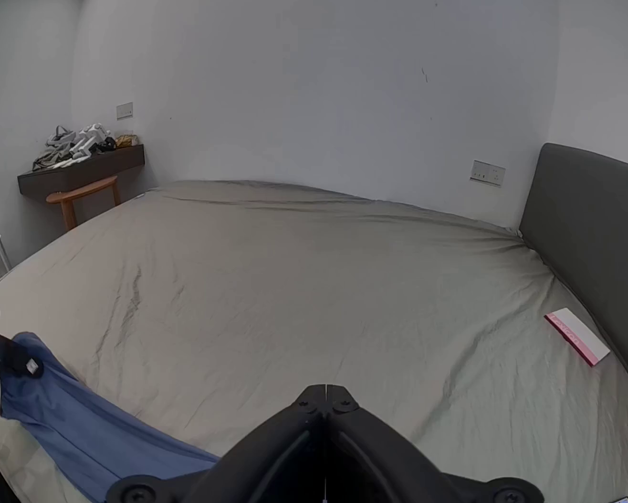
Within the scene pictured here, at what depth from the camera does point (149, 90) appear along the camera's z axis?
4.262 ft

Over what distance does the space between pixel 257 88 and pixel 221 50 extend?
12.91 inches

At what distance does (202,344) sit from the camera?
0.448m

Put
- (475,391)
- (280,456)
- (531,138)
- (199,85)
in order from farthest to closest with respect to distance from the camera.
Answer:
(199,85) > (531,138) > (475,391) > (280,456)

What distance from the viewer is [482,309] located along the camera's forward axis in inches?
22.76

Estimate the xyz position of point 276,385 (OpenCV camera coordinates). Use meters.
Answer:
(-0.061, 0.208, 0.388)

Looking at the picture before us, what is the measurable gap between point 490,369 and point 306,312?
1.287 ft

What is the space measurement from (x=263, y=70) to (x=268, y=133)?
0.335m

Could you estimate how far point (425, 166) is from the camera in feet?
3.909

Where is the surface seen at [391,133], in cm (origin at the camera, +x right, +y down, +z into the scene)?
(35.5, -55.9, 116.5)

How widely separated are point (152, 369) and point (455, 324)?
0.616 m

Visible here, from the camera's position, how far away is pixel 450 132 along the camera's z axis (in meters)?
1.089

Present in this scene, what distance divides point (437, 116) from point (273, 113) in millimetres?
788

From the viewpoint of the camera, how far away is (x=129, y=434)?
0.261 metres

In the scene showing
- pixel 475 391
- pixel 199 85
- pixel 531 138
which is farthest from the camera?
pixel 199 85

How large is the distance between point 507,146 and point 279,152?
3.740 feet

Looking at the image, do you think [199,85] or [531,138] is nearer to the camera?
[531,138]

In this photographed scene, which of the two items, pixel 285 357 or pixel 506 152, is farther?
pixel 506 152

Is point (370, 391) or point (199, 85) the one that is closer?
point (370, 391)

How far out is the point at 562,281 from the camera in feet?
2.401

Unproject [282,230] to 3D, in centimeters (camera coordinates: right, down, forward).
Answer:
(-10.6, -7.3, 91.0)

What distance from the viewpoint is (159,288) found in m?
0.582

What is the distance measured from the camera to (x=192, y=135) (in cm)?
138.7
